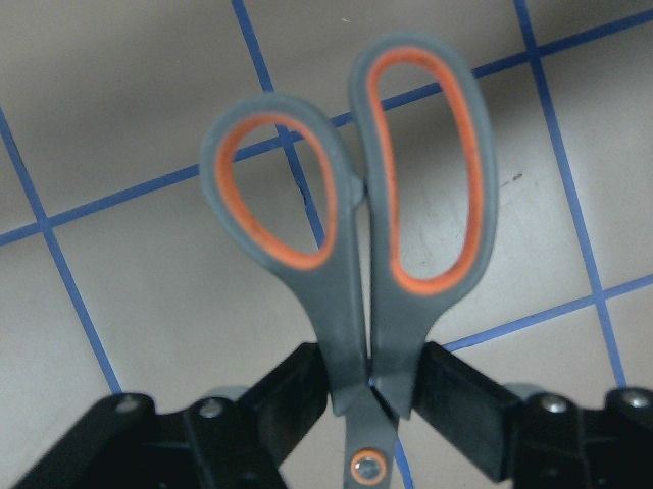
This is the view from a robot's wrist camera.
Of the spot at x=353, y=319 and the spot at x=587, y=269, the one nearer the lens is the spot at x=353, y=319.
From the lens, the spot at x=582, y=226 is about 17.9 inches away.
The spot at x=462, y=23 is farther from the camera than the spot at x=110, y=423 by 13.8 inches.
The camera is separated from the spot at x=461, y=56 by 17.5 inches.
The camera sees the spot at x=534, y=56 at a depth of 17.5 inches.
